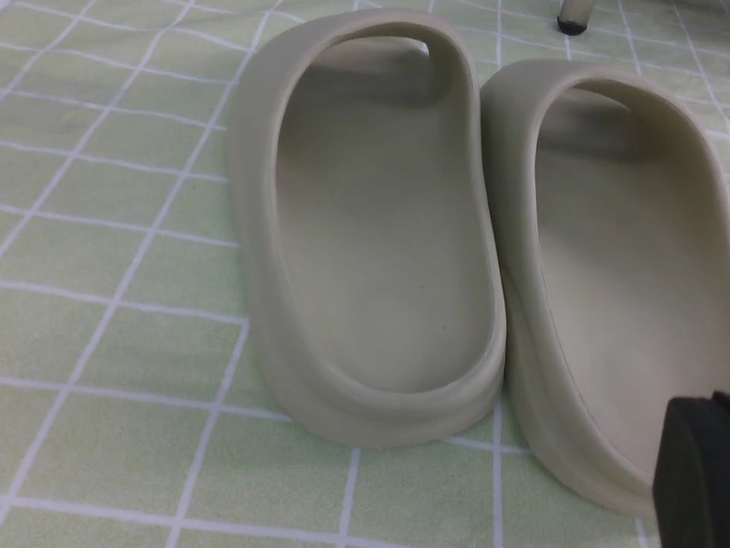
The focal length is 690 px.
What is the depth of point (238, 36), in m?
0.407
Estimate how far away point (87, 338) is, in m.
0.245
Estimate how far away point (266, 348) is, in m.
0.232
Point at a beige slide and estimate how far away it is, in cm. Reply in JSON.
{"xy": [353, 147], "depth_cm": 31.8}
